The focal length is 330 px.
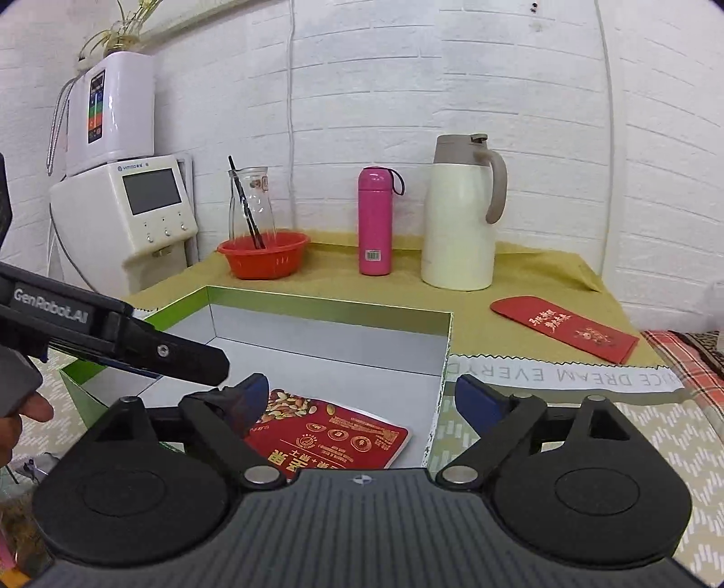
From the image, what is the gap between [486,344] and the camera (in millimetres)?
370

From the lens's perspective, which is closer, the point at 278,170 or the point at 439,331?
the point at 439,331

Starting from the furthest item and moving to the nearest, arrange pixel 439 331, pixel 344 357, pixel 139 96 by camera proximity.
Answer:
pixel 139 96
pixel 344 357
pixel 439 331

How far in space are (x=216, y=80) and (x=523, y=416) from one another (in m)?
0.882

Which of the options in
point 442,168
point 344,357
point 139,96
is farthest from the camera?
point 139,96

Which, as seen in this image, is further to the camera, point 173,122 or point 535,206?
point 173,122

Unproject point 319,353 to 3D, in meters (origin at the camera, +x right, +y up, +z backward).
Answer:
(-0.046, -0.061, -0.345)

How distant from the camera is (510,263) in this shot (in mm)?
593

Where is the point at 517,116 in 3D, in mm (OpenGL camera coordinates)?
(287, 331, -520)

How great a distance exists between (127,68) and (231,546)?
897 millimetres

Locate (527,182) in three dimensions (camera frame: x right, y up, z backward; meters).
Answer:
(0.308, 0.210, -0.558)

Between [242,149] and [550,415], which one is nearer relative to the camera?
[550,415]

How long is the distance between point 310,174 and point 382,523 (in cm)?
69.7

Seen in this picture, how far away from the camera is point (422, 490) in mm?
52

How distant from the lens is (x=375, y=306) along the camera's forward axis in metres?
0.310

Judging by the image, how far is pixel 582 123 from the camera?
482 millimetres

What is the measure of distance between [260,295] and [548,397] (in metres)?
0.302

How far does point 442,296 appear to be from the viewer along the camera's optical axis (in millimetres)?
520

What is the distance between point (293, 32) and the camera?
560 mm

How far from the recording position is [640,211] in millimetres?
494

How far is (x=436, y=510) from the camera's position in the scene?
4.7 centimetres

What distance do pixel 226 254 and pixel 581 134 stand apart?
0.705 metres

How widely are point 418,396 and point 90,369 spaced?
0.944 feet
